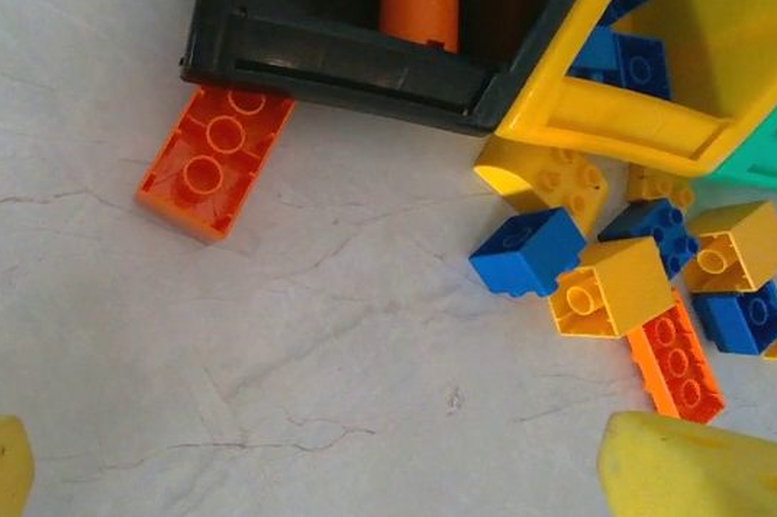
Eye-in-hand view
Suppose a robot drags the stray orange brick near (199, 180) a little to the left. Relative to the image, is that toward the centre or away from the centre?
away from the centre

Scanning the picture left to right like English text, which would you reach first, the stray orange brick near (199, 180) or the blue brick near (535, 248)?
the stray orange brick

